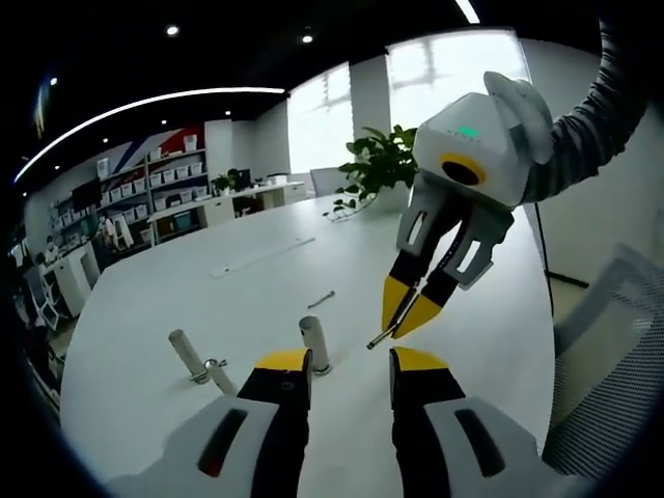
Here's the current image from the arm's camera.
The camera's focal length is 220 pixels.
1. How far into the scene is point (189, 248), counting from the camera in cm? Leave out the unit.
62.1
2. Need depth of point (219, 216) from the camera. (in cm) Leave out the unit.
243.7
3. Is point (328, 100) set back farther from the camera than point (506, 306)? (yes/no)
Yes.
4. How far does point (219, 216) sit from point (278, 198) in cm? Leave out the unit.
109.1
